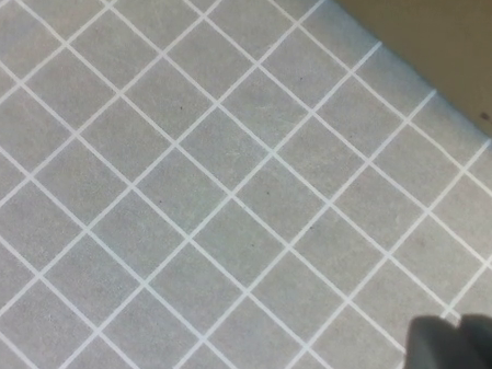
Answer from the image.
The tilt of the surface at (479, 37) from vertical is 4°.
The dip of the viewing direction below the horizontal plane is 70°.
